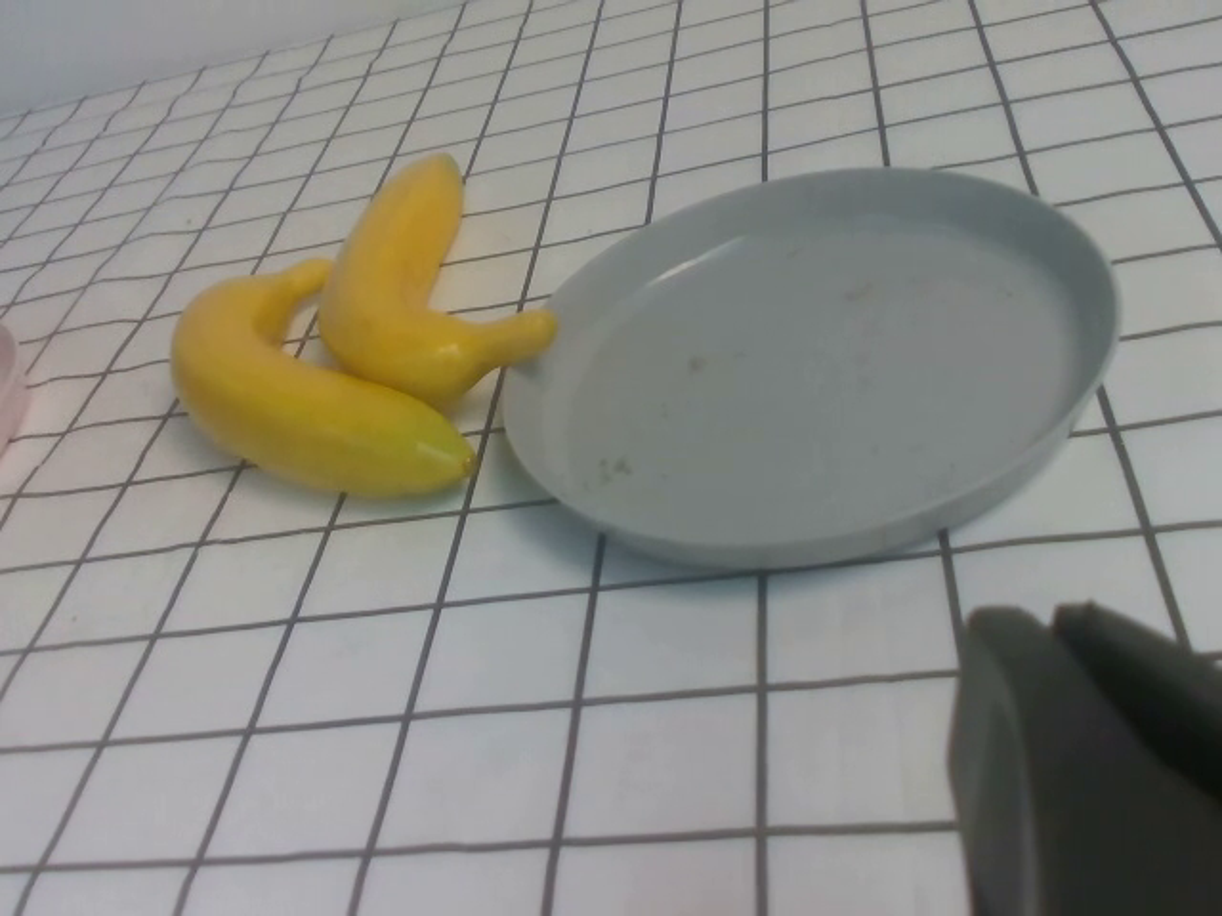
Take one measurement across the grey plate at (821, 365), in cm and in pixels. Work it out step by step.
Actual span ≈ 18.5 cm
Edges: (506, 431), (1118, 309)
Apparent span = √((1118 − 506)² + (431 − 309)²) = 624 px
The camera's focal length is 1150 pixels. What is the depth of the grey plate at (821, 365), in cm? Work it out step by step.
Distance from the camera = focal length × actual span ÷ apparent span = 1150 × 18.5 ÷ 624 = 34.1 cm
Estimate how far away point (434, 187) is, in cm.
50.5
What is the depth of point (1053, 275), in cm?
36.4
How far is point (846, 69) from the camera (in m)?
0.533
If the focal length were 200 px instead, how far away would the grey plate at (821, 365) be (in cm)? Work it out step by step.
Distance from the camera = focal length × actual span ÷ apparent span = 200 × 18.5 ÷ 624 = 5.9 cm
